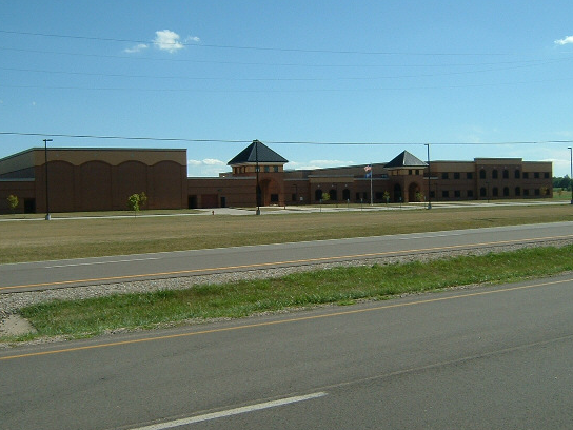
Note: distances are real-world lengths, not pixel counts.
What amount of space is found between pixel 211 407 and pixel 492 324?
589cm

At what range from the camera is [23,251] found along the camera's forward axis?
27.0m

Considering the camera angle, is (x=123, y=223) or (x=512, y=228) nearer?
(x=512, y=228)

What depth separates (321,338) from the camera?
9374mm

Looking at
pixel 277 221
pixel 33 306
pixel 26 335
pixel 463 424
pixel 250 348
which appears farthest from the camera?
pixel 277 221

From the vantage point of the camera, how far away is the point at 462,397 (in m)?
6.34

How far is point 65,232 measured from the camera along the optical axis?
42.8 metres

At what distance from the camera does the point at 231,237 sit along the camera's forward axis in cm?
3344

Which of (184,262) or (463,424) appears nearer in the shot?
(463,424)

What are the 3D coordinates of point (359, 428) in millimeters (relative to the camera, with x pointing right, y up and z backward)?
(658, -1920, -5500)

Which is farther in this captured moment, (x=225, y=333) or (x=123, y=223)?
(x=123, y=223)

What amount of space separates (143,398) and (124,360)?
179 centimetres

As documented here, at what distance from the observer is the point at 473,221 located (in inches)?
1803

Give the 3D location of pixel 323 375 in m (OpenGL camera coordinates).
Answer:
(0.44, -1.91, -7.24)

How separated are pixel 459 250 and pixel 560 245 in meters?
5.55

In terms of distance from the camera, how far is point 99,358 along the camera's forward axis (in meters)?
8.25

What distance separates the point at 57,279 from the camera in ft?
58.7

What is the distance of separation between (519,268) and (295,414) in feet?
57.9

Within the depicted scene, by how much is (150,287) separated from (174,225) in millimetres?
34424

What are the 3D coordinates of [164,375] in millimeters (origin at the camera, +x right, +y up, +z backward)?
(-1473, -1945, -7343)

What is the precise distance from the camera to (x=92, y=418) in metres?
5.85

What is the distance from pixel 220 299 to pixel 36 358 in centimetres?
746

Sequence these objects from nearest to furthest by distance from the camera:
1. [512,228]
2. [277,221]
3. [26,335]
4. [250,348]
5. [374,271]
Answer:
[250,348] → [26,335] → [374,271] → [512,228] → [277,221]
